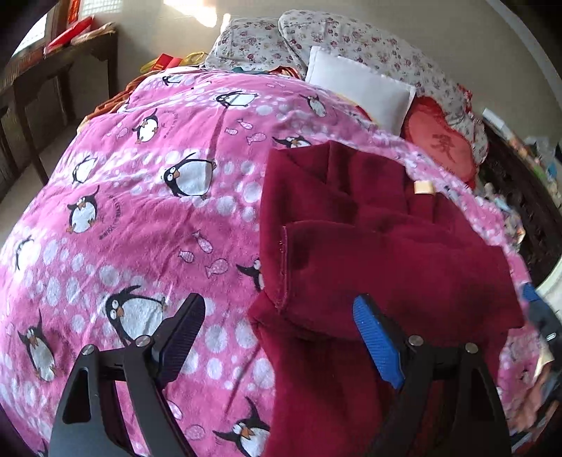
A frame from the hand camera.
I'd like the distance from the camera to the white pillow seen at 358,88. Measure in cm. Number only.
54.5

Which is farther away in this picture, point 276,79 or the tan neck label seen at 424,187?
point 276,79

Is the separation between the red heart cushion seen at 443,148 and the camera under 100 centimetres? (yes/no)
Yes.

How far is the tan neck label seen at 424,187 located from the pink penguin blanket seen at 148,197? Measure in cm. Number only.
31.6

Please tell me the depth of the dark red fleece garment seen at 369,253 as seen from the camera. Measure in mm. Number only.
172

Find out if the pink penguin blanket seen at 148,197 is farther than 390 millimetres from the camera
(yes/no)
No.

